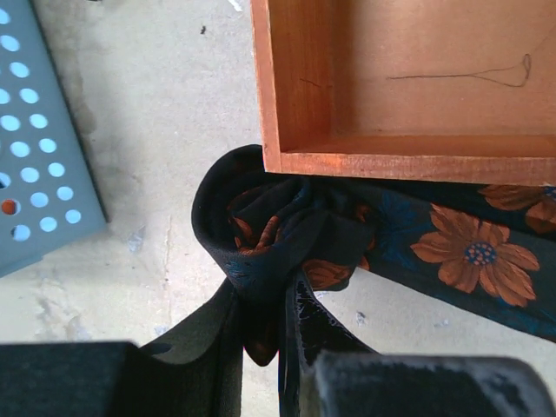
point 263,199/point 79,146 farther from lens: point 79,146
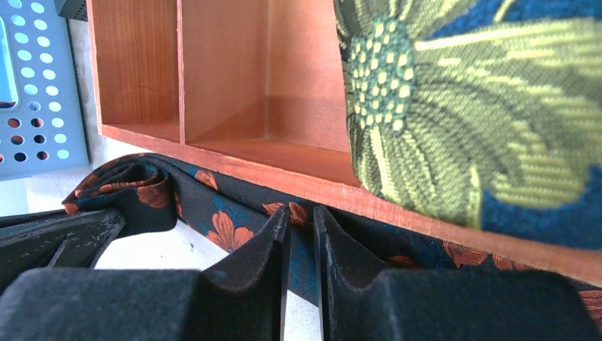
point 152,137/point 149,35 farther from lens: point 149,35
